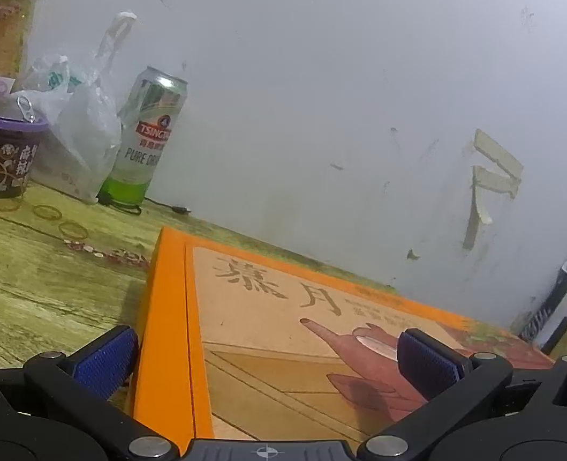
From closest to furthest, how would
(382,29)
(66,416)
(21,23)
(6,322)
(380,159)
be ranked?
1. (66,416)
2. (6,322)
3. (21,23)
4. (382,29)
5. (380,159)

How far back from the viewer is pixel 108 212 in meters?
0.419

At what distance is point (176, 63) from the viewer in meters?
0.460

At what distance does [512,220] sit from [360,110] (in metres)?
0.434

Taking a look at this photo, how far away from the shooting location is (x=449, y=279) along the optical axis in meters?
0.737

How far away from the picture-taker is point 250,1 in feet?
1.487

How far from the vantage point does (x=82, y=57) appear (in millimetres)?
411

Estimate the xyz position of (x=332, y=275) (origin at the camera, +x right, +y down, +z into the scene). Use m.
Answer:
(0.074, 0.067, 0.604)

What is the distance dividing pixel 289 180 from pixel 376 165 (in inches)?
5.50

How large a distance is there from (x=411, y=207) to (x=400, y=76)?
0.216 m

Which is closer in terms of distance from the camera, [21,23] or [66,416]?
[66,416]

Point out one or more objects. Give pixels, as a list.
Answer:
- orange gift box (295, 340)

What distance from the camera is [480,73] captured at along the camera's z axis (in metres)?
0.585

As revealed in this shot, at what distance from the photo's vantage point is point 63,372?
0.266ft

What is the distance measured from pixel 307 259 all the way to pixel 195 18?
1.249 ft

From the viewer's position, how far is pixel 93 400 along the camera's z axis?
72 millimetres

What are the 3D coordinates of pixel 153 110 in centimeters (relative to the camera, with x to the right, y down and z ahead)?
(-14.3, -13.4, 41.6)

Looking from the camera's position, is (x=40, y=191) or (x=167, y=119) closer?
(x=40, y=191)
